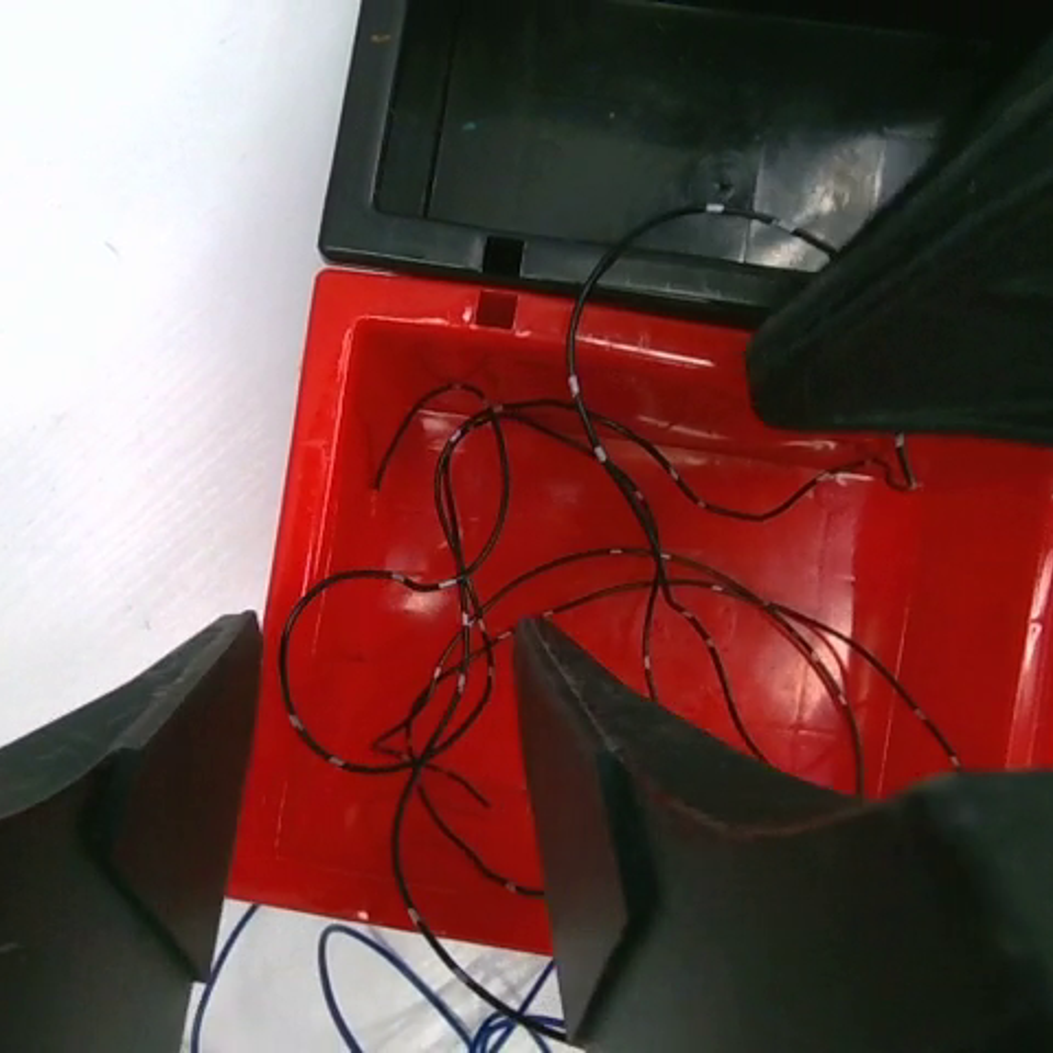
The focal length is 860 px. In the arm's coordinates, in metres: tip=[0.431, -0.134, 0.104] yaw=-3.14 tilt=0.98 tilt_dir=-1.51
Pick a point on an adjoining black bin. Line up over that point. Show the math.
Adjoining black bin: at (512, 130)
Spot straight below the gripper: (423, 627)
Offset right in the image ≈ 0.025 m
Offset up in the image ≈ 0.132 m
Image right, in the arm's axes = (cos(yaw), sin(yaw)) = (cos(-3.14), sin(-3.14)) = (-1.000, -0.002)
Image up, in the arm's axes = (-sin(yaw), cos(yaw)) = (0.002, -1.000)
Move = offset right × image right + offset up × image up = 0.025 × (-1.000, -0.002) + 0.132 × (0.002, -1.000) = (-0.025, -0.132) m
New position = tip + move = (0.431, -0.134) + (-0.025, -0.132) = (0.406, -0.266) m
Length of the move = √((-0.025)² + (-0.132)²) = 0.134 m
Lined up already (within 0.02 m)? 0.134 ≥ 0.02, so no
